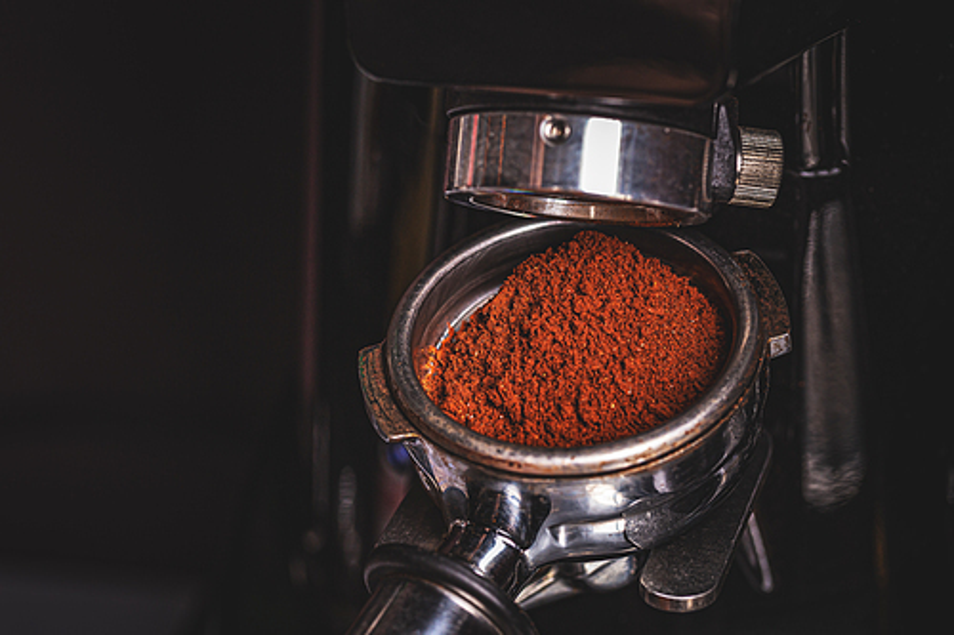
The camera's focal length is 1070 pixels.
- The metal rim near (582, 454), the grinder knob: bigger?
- The metal rim wins.
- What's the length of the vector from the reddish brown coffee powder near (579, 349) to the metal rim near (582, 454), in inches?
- roughly 1.2 inches
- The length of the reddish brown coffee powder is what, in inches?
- I'd say 2.3 inches.
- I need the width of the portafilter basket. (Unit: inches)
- My estimate is 3.1 inches.
